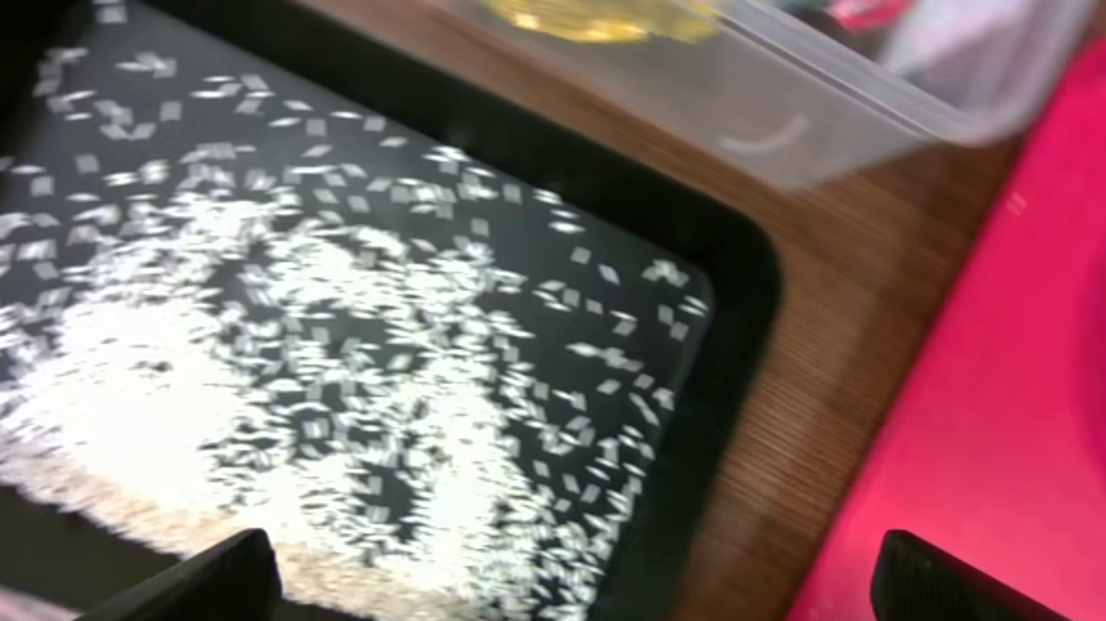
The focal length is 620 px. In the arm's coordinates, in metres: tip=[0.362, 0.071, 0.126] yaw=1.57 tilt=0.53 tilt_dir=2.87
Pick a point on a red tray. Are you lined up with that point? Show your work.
Red tray: pixel (1004, 471)
Spot straight below the gripper: (521, 452)
Offset right in the image ≈ 0.204 m
Offset up in the image ≈ -0.012 m
Image right, in the arm's axes = (cos(yaw), sin(yaw)) = (cos(1.57), sin(1.57)) = (0.001, 1.000)
Image up, in the arm's axes = (-sin(yaw), cos(yaw)) = (-1.000, 0.001)
Move = offset right · image right + offset up · image up = 0.204 · (0.001, 1.000) + (-0.012) · (-1.000, 0.001) = (0.012, 0.204) m
Target = tip + move = (0.362, 0.071) + (0.012, 0.204) = (0.374, 0.275) m
Length of the move = √(0.012² + 0.204²) = 0.204 m
Lined up (within 0.02 m)? 0.204 ≥ 0.02, so no
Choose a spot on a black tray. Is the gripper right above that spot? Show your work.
Black tray: pixel (40, 551)
Spot straight below the gripper: (521, 452)
Offset right in the image ≈ -0.147 m
Offset up in the image ≈ -0.027 m
Image right, in the arm's axes = (cos(yaw), sin(yaw)) = (cos(1.57), sin(1.57)) = (0.001, 1.000)
Image up, in the arm's axes = (-sin(yaw), cos(yaw)) = (-1.000, 0.001)
Move = offset right · image right + offset up · image up = -0.147 · (0.001, 1.000) + (-0.027) · (-1.000, 0.001) = (0.027, -0.147) m
Target = tip + move = (0.362, 0.071) + (0.027, -0.147) = (0.389, -0.076) m
Length of the move = √(0.027² + (-0.147)²) = 0.149 m
Lined up (within 0.02 m)? 0.149 ≥ 0.02, so no
